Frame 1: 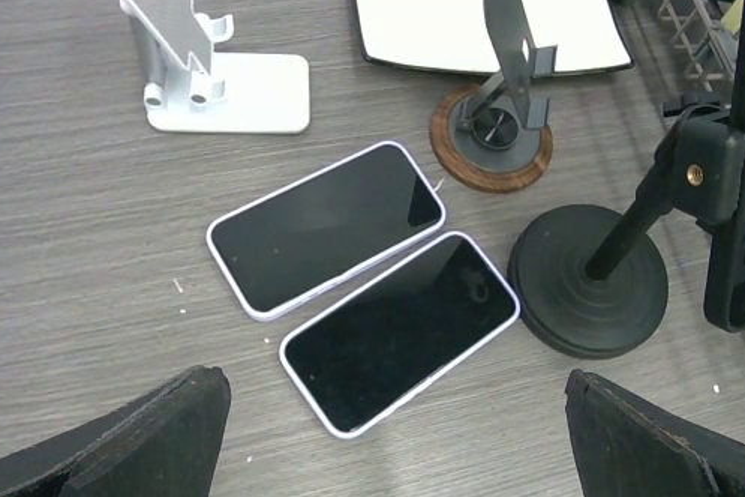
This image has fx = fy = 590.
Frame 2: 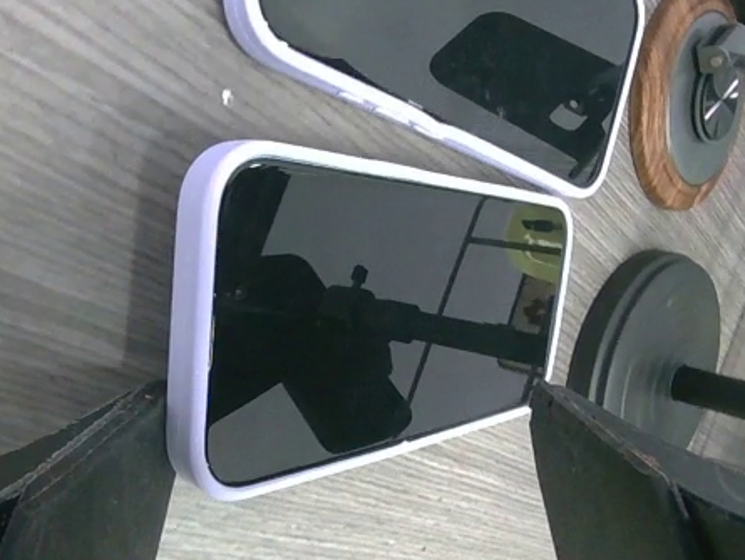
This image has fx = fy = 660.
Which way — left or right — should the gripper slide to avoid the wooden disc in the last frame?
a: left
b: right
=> a
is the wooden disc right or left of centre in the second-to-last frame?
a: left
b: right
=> b
